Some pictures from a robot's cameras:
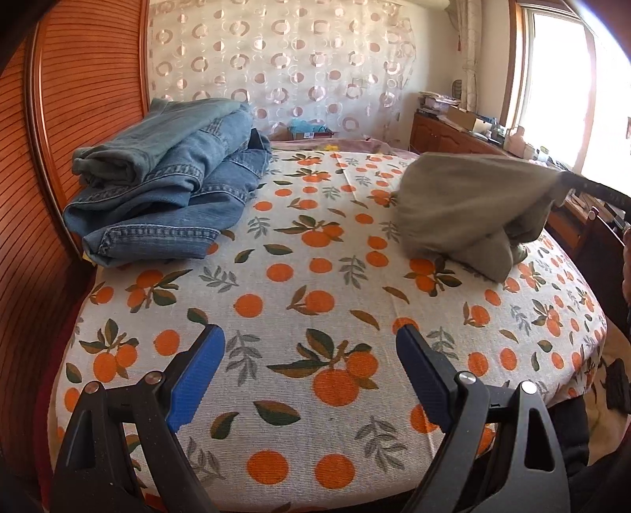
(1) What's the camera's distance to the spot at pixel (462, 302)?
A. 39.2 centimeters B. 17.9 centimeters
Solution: B
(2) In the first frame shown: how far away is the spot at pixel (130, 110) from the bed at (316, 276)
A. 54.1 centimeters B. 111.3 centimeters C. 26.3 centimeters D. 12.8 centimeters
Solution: B
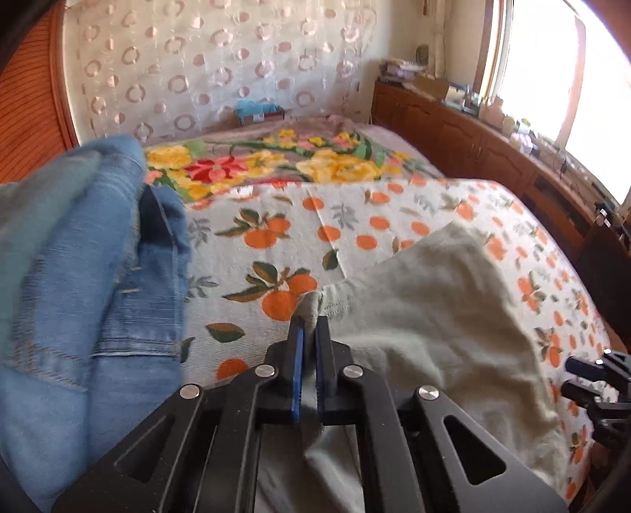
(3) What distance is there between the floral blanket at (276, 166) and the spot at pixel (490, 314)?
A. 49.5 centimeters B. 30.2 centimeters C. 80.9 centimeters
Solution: C
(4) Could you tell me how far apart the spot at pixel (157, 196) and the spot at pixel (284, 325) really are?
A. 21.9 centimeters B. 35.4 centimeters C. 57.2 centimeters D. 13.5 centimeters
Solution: D
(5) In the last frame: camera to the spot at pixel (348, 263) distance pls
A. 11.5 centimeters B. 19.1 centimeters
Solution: B
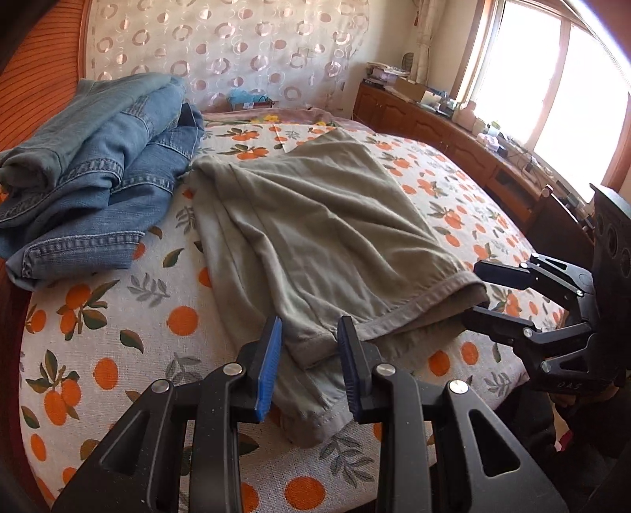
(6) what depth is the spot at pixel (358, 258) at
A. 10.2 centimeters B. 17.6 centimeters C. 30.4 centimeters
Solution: B
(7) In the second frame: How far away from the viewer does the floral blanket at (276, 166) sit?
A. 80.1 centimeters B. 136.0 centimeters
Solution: A
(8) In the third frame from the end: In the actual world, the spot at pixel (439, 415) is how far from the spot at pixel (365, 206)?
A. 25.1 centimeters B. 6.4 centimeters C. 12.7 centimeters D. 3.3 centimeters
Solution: A
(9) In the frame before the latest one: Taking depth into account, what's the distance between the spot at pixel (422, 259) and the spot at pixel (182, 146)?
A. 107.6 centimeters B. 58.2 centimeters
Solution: A
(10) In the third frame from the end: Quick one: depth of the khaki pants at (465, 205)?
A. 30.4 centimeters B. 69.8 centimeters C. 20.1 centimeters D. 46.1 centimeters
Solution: C
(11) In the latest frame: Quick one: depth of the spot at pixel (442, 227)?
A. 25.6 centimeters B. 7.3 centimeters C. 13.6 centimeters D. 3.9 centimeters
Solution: A
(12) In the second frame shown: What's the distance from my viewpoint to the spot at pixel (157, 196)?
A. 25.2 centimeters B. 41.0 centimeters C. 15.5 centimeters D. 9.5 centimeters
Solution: C
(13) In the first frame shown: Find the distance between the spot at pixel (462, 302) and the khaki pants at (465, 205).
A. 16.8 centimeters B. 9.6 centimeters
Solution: B
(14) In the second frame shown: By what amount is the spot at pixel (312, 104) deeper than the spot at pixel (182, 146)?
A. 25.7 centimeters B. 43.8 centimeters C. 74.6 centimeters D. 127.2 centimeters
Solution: C
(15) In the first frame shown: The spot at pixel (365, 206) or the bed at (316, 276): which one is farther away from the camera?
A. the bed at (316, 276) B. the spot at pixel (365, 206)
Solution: B
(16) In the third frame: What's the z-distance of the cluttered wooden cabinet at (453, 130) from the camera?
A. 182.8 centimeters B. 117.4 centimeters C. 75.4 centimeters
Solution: B
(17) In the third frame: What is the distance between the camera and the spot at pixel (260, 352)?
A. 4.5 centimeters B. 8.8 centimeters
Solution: B
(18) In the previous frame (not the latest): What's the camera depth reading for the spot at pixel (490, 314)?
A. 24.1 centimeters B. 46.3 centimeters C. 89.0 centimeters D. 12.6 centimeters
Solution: D
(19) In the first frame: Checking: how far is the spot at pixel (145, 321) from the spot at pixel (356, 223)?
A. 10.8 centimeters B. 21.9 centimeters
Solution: B
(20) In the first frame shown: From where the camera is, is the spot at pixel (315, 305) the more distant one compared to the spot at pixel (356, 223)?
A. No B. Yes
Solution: A
